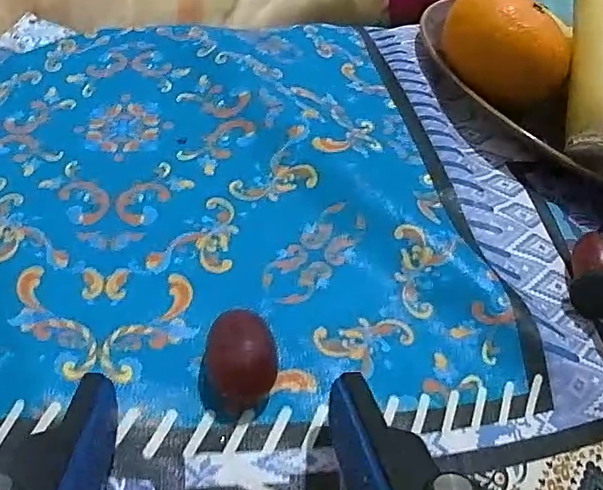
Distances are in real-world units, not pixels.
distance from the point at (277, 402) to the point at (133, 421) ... 0.04 meters
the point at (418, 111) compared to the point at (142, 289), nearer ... The point at (142, 289)
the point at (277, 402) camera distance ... 0.13 meters
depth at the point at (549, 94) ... 0.22 meters
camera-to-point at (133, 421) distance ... 0.12 meters
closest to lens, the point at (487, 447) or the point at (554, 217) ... The point at (487, 447)
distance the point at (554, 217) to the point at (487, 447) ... 0.11 meters
